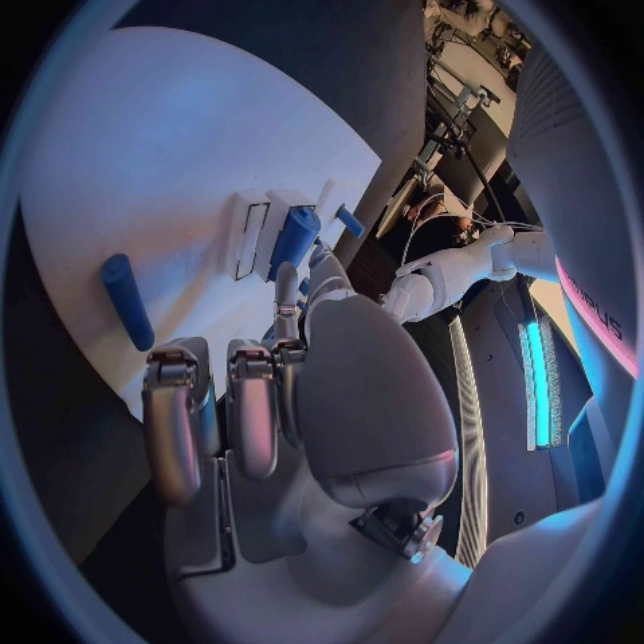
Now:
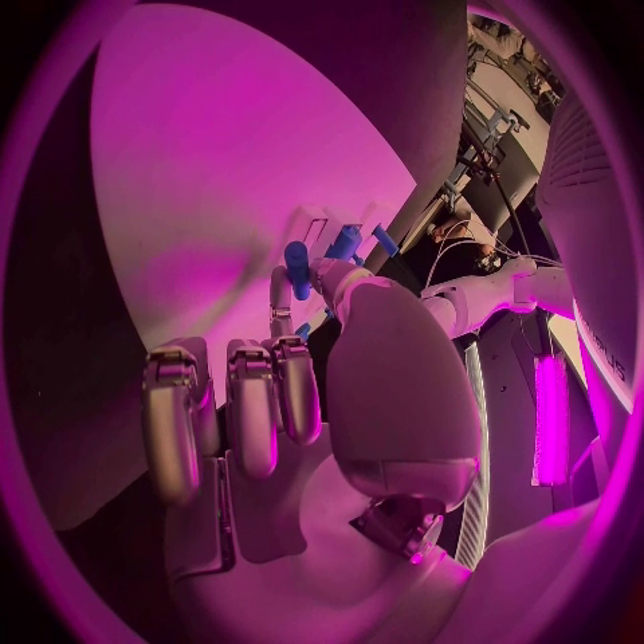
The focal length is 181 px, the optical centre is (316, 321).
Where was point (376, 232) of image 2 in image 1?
[340, 215]
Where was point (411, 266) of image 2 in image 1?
[387, 247]
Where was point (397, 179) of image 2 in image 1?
[356, 154]
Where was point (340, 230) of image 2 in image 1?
[287, 213]
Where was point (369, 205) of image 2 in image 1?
[326, 185]
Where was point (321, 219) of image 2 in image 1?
[261, 203]
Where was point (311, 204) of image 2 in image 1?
[252, 190]
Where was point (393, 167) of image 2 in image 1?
[349, 141]
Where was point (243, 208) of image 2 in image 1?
[168, 206]
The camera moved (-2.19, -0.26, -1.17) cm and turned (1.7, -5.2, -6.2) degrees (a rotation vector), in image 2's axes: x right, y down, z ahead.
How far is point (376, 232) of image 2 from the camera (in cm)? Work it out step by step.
In image 1: (340, 215)
Lens distortion: too large to triangulate
Estimated depth ≈ 24.1 cm
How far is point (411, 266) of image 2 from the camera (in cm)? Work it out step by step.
In image 1: (387, 247)
Lens distortion: too large to triangulate
Estimated depth ≈ 224.4 cm
